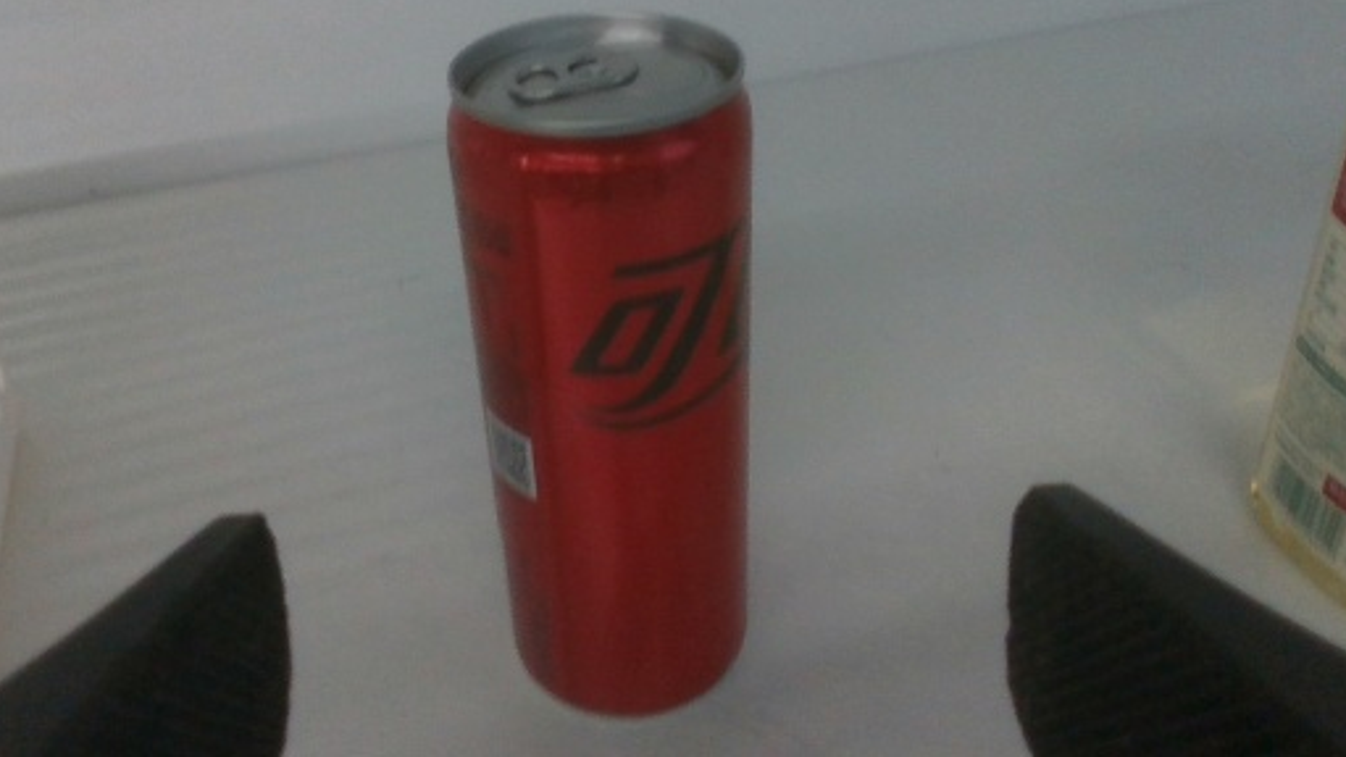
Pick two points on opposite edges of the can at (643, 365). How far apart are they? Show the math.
Actual span ≈ 5.1 cm
Endpoints: (479, 365), (745, 365)
Span in pixels = 745 - 479 = 266 px
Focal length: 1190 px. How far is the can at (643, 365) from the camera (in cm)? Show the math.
Depth = focal length · actual span / span in pixels = 1190 · 5.1 / 266 = 22.8 cm
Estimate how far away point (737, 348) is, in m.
0.228
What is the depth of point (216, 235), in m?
0.500
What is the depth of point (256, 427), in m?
0.379
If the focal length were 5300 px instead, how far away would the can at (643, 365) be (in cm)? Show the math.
Depth = focal length · actual span / span in pixels = 5300 · 5.1 / 266 = 101.6 cm
